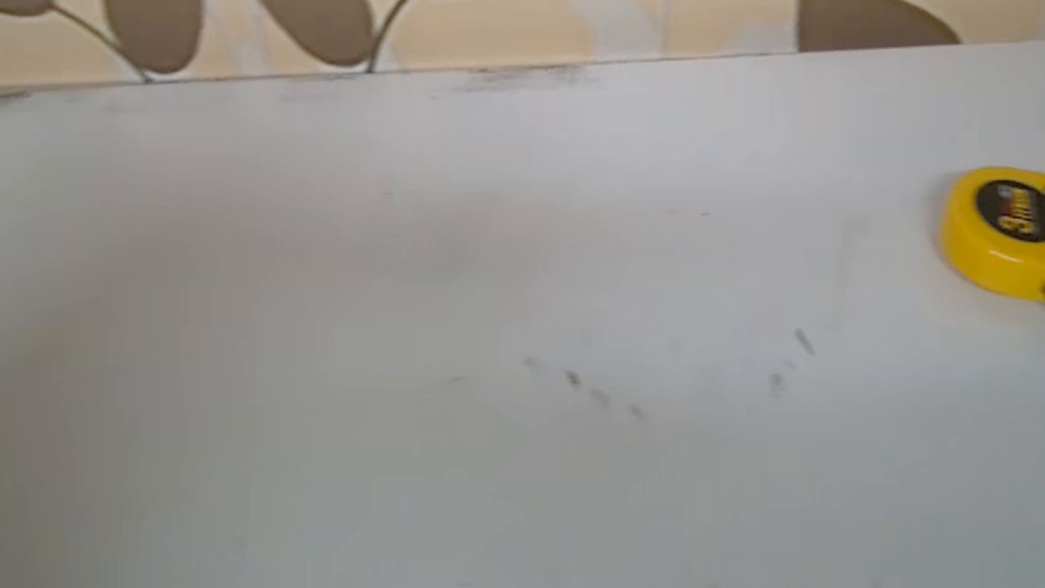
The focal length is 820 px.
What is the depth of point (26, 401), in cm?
36.3
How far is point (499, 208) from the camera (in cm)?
41.3
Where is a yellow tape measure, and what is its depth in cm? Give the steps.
Position in the image: (1015, 233)
Opposite edges: (1012, 296), (1031, 172)
Apparent span = sqrt((1031 - 1012)^2 + (296 - 172)^2) = 125 px
Actual span: about 5.3 cm
Distance from the camera = focal length * actual span / apparent span = 820 * 5.3 / 125 = 34.8 cm
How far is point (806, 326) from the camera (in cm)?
34.2
